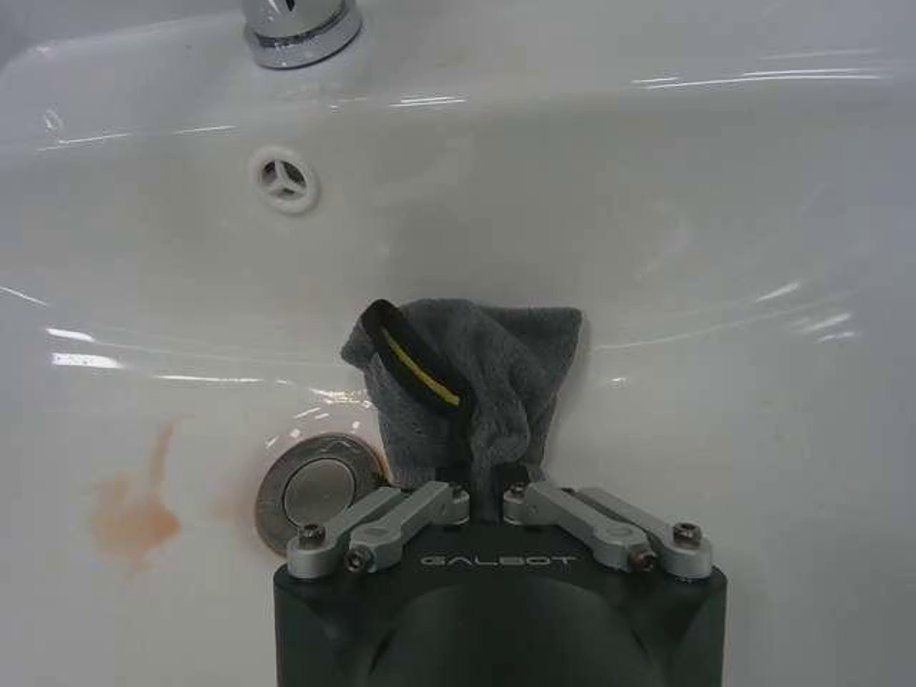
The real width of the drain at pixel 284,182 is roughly 1.1 inches.
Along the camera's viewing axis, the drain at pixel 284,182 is 8.7 inches out.
